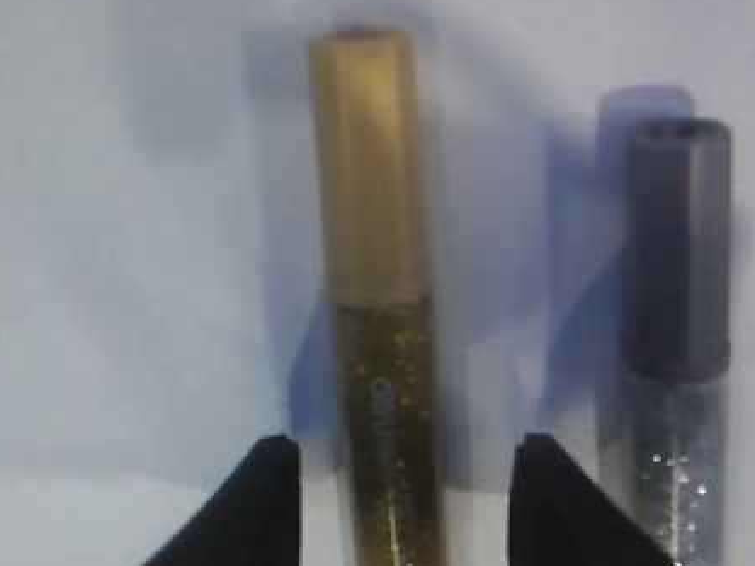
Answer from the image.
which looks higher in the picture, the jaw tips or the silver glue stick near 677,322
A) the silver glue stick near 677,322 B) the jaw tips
A)

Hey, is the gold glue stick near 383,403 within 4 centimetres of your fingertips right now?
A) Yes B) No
A)

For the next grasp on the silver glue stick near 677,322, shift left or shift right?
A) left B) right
B)

